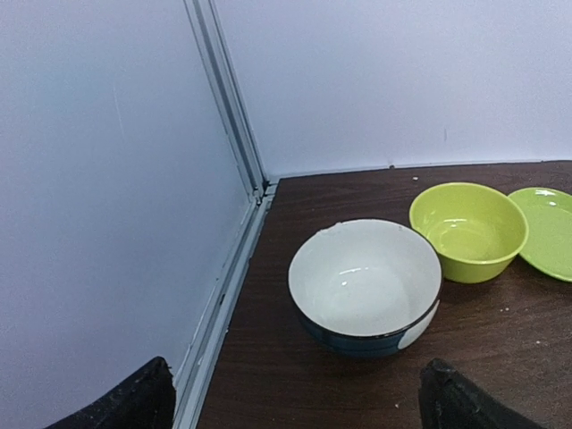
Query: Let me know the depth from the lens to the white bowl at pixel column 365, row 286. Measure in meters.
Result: 0.249 m
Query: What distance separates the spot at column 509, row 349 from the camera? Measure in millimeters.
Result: 184 mm
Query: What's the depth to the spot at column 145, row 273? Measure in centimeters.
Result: 24.8 cm
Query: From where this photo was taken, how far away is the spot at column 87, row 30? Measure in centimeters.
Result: 17.4 cm
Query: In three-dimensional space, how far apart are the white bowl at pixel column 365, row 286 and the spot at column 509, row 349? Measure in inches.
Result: 5.4 in
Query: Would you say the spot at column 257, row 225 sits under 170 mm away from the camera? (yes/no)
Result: no
